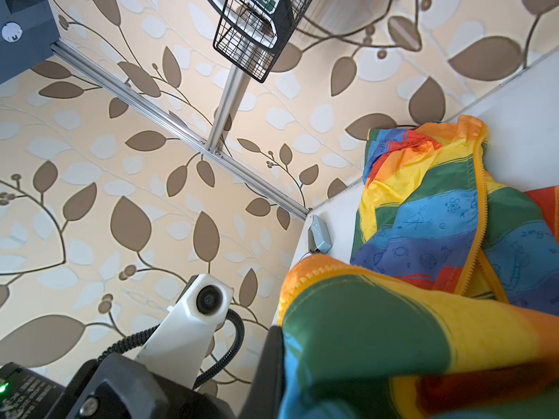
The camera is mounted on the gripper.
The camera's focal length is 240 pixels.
Give the depth of pixel (345, 155) relative to the camera. Measure in centimetres.
about 64.7 cm
From the camera, how far is pixel (525, 215) (centimetres)?
about 23.4 cm
How much more distant than pixel (463, 40) is pixel (78, 227) (centimetres)?
about 24.1 cm
I'm wondering how far pixel (78, 227) is from pixel (459, 72). Measure in centimetres.
about 91.3 cm
Compute the depth of pixel (22, 78) in camera coordinates. Measure in centimetres.
about 66.9 cm
